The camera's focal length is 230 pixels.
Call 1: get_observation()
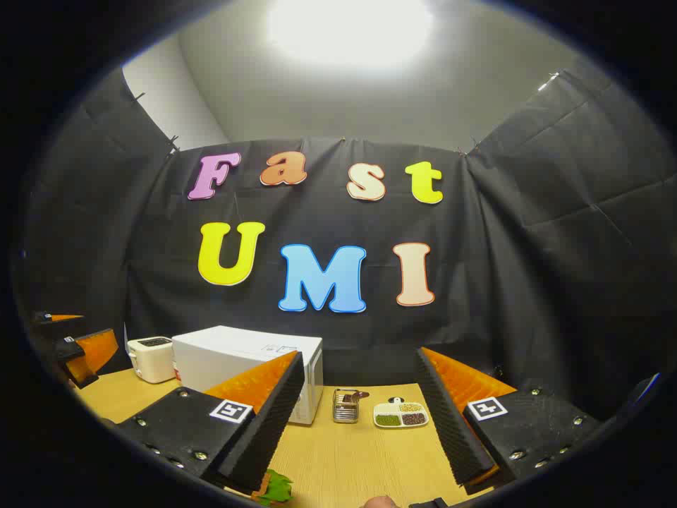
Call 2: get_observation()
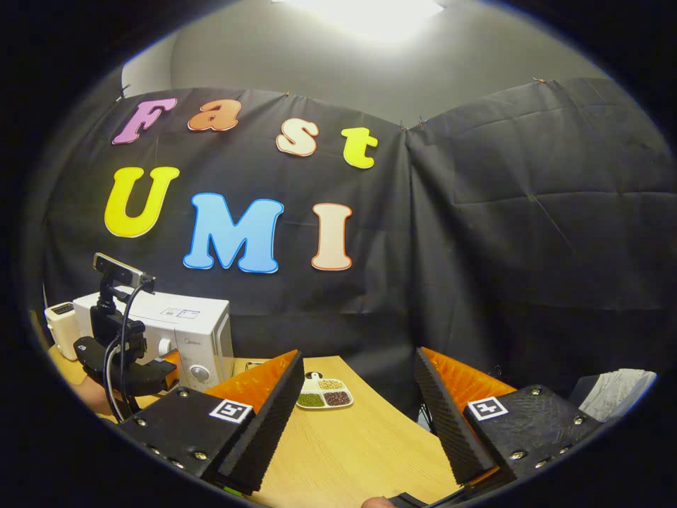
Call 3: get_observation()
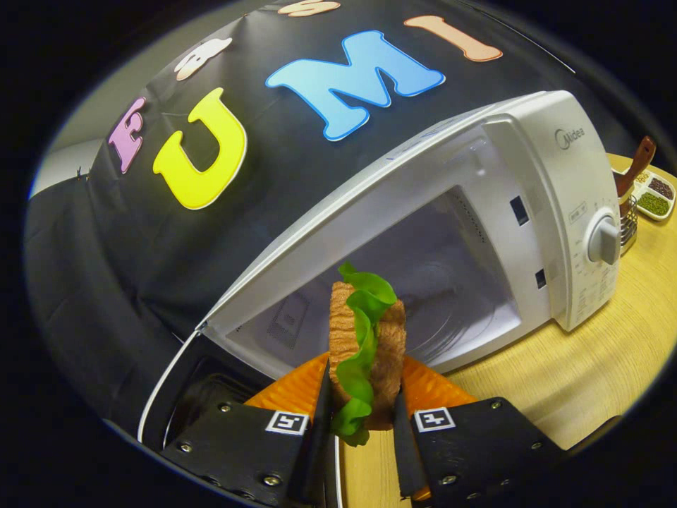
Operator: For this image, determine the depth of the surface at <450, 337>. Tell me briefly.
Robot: Its depth is about 21.3 cm.
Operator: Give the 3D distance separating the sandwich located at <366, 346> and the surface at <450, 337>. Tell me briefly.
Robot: roughly 16.9 cm
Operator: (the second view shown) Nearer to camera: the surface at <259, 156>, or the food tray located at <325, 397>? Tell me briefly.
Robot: The food tray located at <325, 397> is closer.
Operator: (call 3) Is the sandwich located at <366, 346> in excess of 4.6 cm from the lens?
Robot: yes
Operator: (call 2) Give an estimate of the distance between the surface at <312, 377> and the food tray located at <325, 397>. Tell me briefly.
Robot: That's roughly 12.1 cm.
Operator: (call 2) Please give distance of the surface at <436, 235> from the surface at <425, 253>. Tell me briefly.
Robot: I get 9.4 cm.
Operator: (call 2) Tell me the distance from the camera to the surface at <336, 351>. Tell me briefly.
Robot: It's 85.0 cm away.
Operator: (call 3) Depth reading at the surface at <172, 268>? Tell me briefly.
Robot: Looks like 55.7 cm.
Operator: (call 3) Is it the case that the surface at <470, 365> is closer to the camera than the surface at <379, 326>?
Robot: no
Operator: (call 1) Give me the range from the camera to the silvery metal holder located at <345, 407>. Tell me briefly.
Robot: Estimated at 51.0 cm.
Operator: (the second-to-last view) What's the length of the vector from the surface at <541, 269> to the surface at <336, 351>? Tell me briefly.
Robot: About 82.6 cm.
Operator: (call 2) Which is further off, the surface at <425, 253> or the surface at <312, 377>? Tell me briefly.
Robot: It's the surface at <425, 253>.
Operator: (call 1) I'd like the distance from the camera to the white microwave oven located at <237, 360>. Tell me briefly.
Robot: Maybe 47.2 cm.
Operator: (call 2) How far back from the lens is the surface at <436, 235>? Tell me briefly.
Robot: 82.6 cm, roughly.
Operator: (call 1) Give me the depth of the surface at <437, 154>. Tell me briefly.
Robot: 107.9 cm.
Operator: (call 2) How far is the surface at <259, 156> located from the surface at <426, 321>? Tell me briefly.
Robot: About 98.6 cm.
